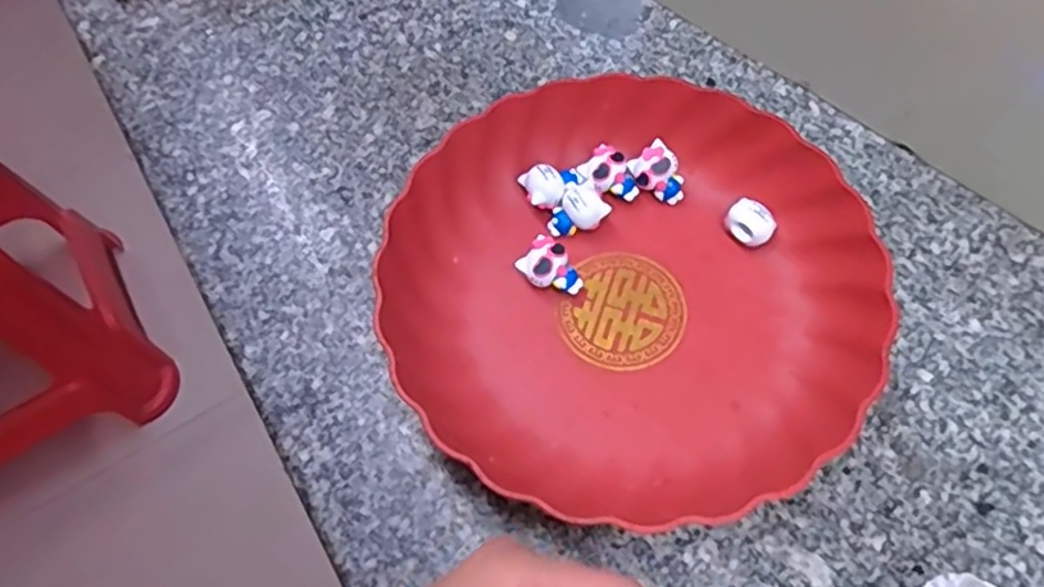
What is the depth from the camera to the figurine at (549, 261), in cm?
39.2
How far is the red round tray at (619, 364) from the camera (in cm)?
37.6
